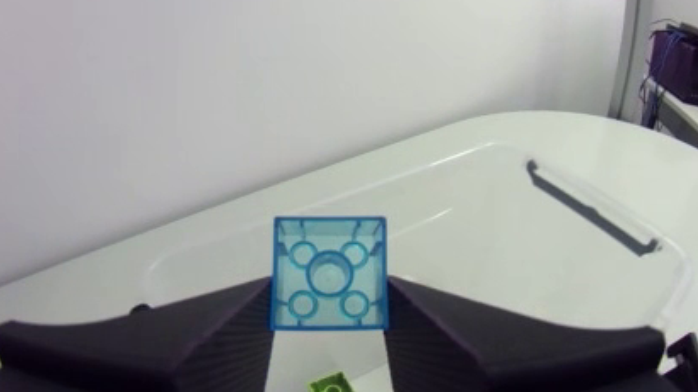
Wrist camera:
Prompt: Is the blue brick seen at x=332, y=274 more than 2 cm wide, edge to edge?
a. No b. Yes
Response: b

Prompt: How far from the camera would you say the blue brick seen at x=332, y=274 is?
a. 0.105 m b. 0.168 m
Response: a

